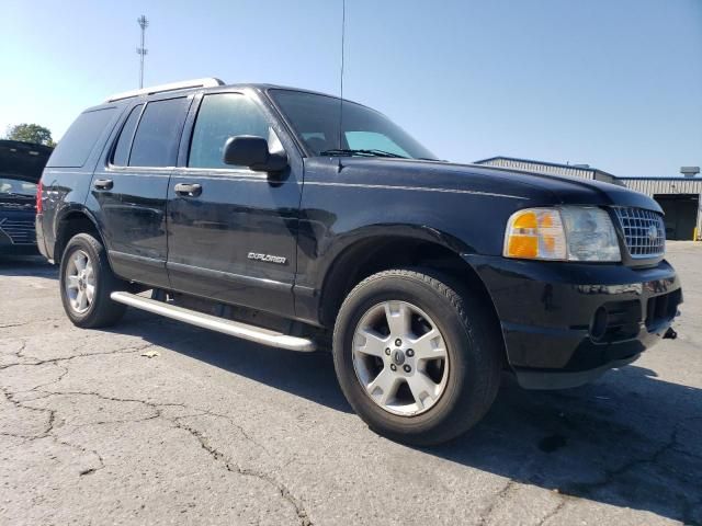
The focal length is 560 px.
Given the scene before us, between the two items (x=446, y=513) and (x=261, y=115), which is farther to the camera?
(x=261, y=115)

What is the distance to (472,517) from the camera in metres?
2.20

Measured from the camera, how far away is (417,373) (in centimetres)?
276

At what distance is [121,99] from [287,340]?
3.20 metres

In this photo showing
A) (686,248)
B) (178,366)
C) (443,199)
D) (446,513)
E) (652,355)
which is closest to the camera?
(446,513)

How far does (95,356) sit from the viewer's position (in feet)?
13.7

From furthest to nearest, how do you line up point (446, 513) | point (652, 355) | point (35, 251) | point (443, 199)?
point (35, 251) > point (652, 355) > point (443, 199) > point (446, 513)

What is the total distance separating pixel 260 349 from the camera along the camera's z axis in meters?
4.60

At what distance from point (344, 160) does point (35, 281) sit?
6473mm

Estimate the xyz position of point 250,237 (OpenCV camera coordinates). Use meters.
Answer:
(-0.63, -0.16, 3.47)

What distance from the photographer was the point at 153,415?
310cm

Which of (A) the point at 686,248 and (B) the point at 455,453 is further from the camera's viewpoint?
(A) the point at 686,248

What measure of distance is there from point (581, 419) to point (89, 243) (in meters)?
4.14

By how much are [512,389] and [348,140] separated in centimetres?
204

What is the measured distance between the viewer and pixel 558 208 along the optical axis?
2.50 m

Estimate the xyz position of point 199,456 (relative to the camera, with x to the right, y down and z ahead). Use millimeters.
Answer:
(-718, 915, 2631)

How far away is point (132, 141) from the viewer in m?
4.68

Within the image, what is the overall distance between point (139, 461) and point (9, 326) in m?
3.37

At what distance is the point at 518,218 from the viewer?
2.50 metres

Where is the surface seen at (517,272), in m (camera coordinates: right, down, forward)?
(0.73, 0.04, 2.46)

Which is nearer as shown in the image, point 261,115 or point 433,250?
point 433,250

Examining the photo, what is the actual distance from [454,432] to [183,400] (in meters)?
1.66

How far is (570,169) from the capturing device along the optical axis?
28375mm
